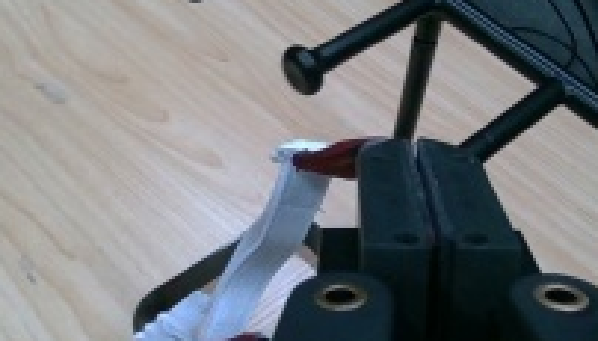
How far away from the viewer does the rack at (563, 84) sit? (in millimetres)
It's about 155 mm away.
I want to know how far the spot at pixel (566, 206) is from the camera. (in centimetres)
The spot at pixel (566, 206) sits about 37.6 cm away.
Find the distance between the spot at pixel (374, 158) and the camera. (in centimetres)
About 11.2 cm from the camera.
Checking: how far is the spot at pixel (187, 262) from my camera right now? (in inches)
Maybe 13.3 in.
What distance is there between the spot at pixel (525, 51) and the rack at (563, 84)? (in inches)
It's about 0.5 in.
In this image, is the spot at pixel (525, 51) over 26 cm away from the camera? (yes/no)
no
